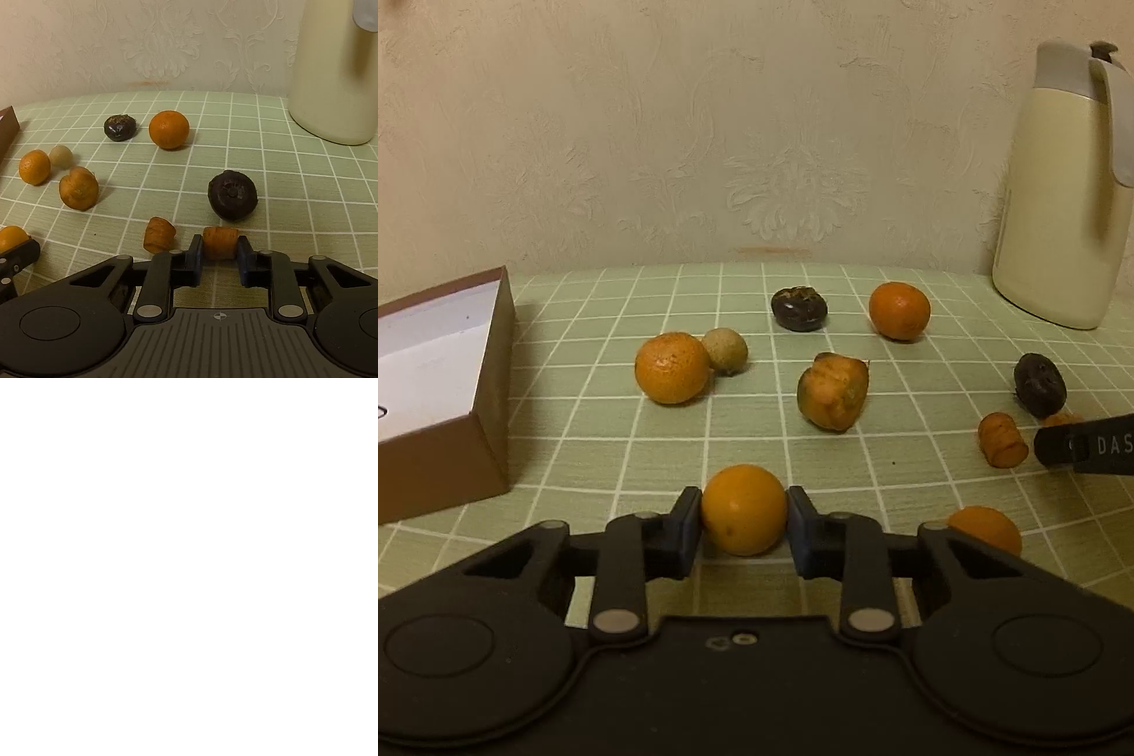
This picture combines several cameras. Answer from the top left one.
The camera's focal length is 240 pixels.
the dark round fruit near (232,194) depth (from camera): 18.4 centimetres
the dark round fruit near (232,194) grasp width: 3.8 centimetres
